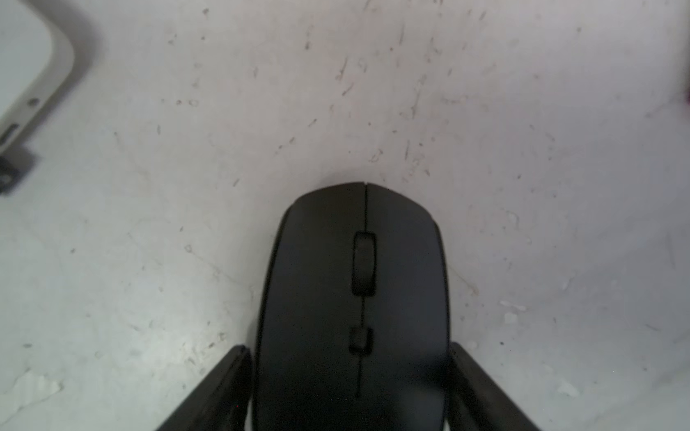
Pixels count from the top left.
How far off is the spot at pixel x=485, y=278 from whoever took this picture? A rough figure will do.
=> It's roughly 4 in from the lens.
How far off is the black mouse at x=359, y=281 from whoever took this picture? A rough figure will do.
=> It's roughly 3 in from the lens.
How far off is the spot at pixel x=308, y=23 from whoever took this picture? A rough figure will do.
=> It's roughly 4 in from the lens.
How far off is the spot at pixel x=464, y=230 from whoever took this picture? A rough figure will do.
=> It's roughly 4 in from the lens.
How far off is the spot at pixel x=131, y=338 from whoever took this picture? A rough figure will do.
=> It's roughly 4 in from the lens.
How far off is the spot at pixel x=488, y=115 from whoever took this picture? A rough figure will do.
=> It's roughly 4 in from the lens.
